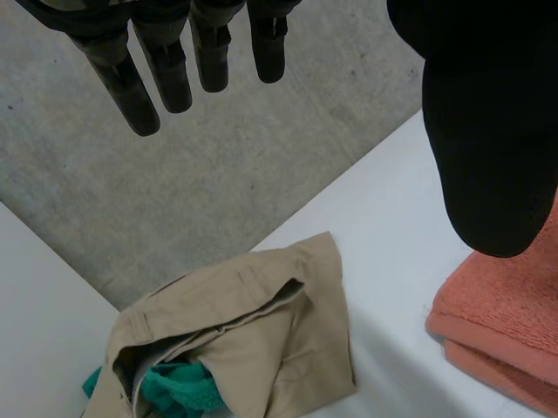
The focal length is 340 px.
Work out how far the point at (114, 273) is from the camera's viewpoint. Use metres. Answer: Estimated at 0.663 metres.
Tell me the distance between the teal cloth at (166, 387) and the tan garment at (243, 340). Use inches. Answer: Straight line: 3.1 inches.
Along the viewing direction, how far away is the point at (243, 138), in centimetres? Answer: Roughly 67.2 centimetres.
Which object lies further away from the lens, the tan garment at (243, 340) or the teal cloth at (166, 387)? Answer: The tan garment is deeper.
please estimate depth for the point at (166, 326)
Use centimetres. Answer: I'd say 31.9 centimetres.
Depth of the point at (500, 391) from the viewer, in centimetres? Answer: 20.2 centimetres from the camera.
